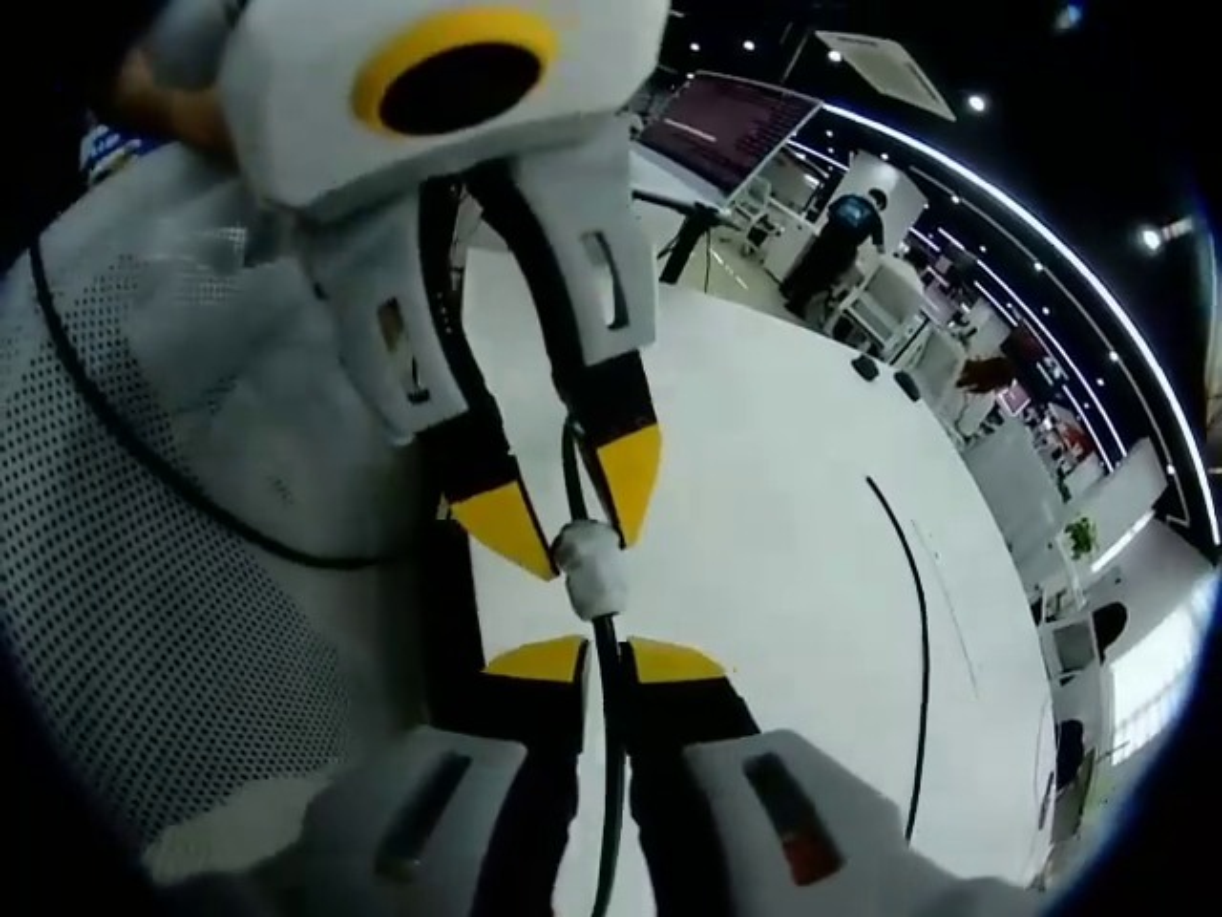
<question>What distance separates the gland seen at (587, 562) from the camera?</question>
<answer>That's 116 millimeters.</answer>
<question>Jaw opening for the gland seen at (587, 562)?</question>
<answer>Around 19 millimeters across.</answer>
